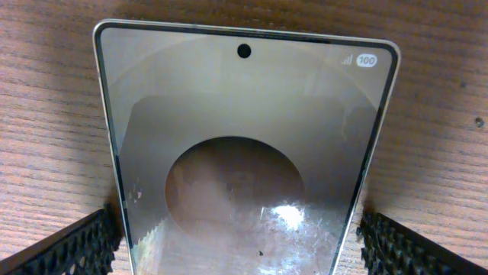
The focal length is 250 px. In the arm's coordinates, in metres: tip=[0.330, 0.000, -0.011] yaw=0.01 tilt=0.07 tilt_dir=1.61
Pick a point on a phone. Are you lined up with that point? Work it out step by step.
Phone: at (245, 107)
Where the gripper would land: (243, 225)
Gap right in the image ≈ 0.000 m
Gap up in the image ≈ 0.049 m
Image right, in the arm's axes = (cos(yaw), sin(yaw)) = (cos(0.01), sin(0.01)) = (1.000, 0.010)
Image up, in the arm's axes = (-sin(yaw), cos(yaw)) = (-0.010, 1.000)
Move = gap right * image right + gap up * image up = 0.000 * (1.000, 0.010) + 0.049 * (-0.010, 1.000) = (0.000, 0.049) m
Target = tip + move = (0.330, 0.000) + (0.000, 0.049) = (0.330, 0.049) m
Length of the move = sqrt(0.000^2 + 0.049^2) = 0.049 m
Lined up (within 0.02 m)? 0.049 >= 0.02, so no
